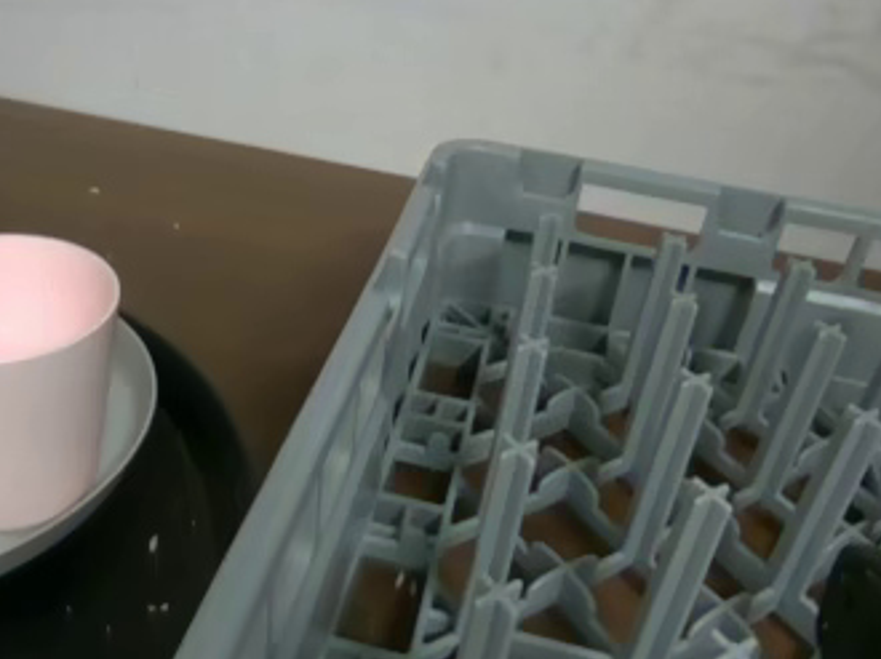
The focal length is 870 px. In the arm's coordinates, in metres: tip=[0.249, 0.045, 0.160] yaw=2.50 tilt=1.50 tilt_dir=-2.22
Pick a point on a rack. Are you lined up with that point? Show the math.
Rack: at (746, 454)
Going straight down, the gripper lands: below the picture
Offset right in the picture ~ 0.178 m
Offset up in the picture ~ 0.236 m
Picture right, in the arm's axes = (cos(yaw), sin(yaw)) = (cos(2.50), sin(2.50)) = (-0.801, 0.598)
Picture up, in the arm's axes = (-sin(yaw), cos(yaw)) = (-0.598, -0.801)
Move = offset right * picture right + offset up * picture up = 0.178 * (-0.801, 0.598) + 0.236 * (-0.598, -0.801) = (-0.284, -0.083) m
Goal = tip + move = (0.249, 0.045) + (-0.284, -0.083) = (-0.035, -0.038) m
Length of the move = sqrt((-0.284)**2 + (-0.083)**2) = 0.296 m
Lined up (within 0.02 m)? 0.296 >= 0.02, so no
